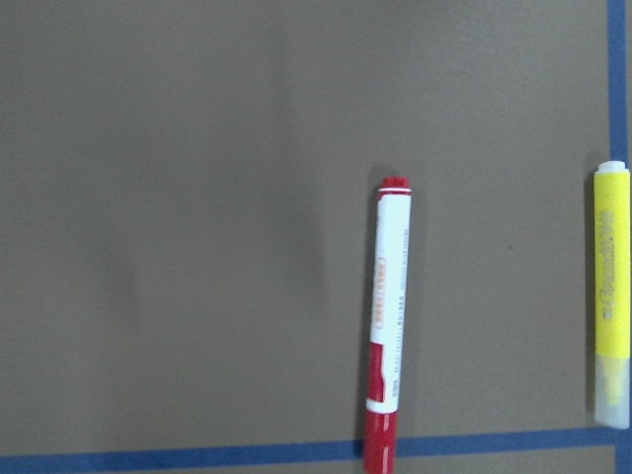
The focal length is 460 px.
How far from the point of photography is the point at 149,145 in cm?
22.3

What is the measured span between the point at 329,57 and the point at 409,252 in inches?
4.13

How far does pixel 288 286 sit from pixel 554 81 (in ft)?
0.56

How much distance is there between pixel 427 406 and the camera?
234 mm

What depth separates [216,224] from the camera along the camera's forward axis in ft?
0.74

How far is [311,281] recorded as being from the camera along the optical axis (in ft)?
0.75

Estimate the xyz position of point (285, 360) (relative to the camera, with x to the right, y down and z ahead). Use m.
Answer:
(-0.015, 0.061, 0.229)

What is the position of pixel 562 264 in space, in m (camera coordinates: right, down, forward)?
(0.127, 0.013, 0.236)

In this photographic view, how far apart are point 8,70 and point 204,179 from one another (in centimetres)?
10.7

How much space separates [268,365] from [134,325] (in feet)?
0.22

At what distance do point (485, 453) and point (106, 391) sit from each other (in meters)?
0.19

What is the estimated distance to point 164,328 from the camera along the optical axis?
0.23 metres

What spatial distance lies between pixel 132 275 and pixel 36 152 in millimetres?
75

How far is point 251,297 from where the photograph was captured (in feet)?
0.75

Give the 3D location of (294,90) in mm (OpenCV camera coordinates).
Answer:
(-11, -73, 226)

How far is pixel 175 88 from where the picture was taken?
0.22m

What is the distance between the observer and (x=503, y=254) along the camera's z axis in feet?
0.77

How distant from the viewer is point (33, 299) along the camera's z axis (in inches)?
8.74
